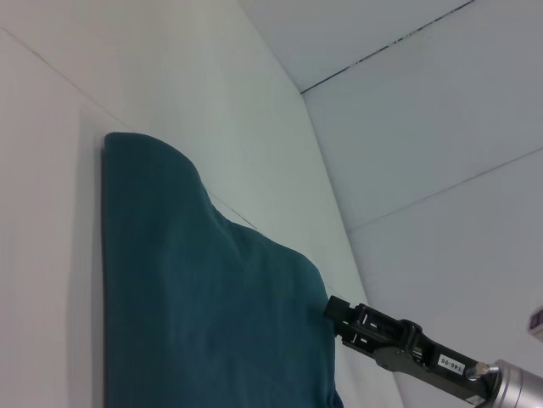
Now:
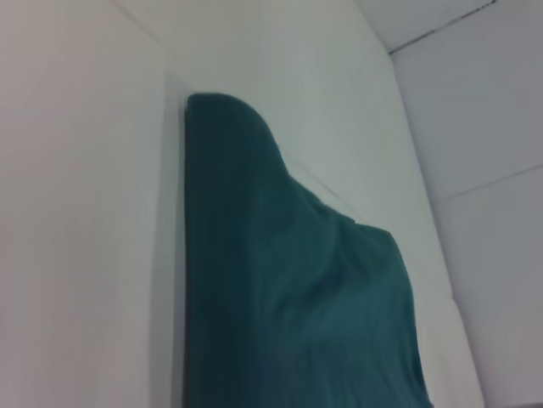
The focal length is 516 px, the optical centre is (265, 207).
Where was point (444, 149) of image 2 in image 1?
[355, 179]
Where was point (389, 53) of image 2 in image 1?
[301, 93]
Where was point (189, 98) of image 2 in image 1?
[106, 136]
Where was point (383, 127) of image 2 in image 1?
[298, 161]
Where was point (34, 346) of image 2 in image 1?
out of view
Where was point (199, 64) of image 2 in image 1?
[115, 104]
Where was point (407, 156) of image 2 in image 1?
[323, 188]
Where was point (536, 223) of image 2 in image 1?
[441, 243]
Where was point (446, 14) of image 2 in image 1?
[350, 57]
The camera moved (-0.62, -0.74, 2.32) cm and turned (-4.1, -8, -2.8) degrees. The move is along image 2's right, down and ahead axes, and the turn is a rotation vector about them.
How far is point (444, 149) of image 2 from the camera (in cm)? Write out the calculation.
Same point in image 1: (355, 179)
Lens distortion: small
With the camera's turn undone = (355, 179) rotated by (4.1, 8, 2.8) degrees = (435, 146)
Disparity in x = 435 - 444 = -9 px, too small to triangulate
Estimated depth: about 100.0 cm
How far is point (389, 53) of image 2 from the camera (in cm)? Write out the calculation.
Same point in image 1: (301, 93)
Lens distortion: small
With the camera's turn undone = (301, 93) rotated by (4.1, 8, 2.8) degrees = (383, 55)
Disparity in x = 383 - 389 = -6 px, too small to triangulate
Estimated depth: about 112.6 cm
